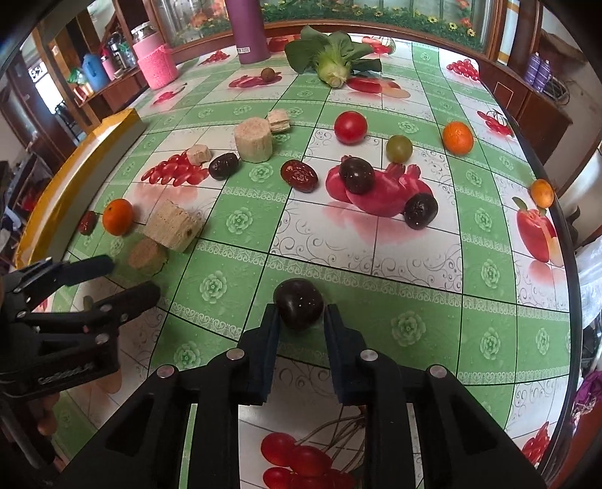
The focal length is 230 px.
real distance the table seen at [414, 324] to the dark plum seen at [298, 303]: 0.072 m
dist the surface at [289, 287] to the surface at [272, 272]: 0.030 m
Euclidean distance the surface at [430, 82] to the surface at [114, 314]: 0.481 m
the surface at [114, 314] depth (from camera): 0.095 m
